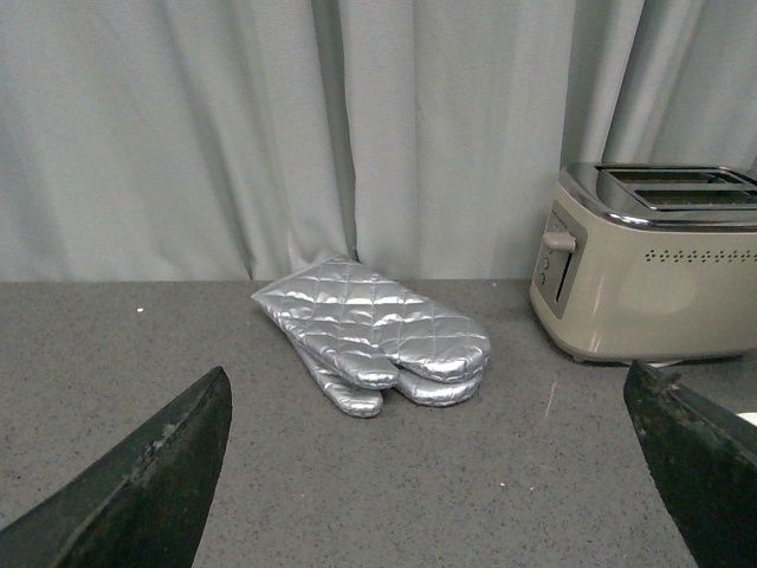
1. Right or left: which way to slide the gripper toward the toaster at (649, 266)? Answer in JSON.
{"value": "right"}
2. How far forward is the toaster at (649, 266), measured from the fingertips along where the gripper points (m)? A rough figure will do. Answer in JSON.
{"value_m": 0.32}
